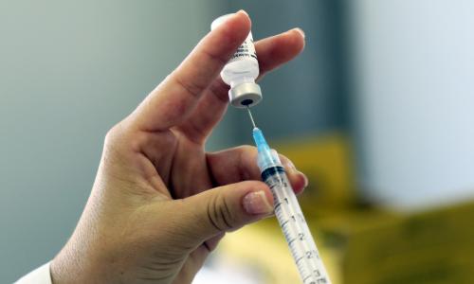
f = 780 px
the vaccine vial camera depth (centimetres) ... 33.7
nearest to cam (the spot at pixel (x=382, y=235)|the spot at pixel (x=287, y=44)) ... spot at pixel (x=287, y=44)
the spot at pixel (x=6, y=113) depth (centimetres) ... 50.2
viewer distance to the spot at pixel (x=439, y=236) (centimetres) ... 50.2
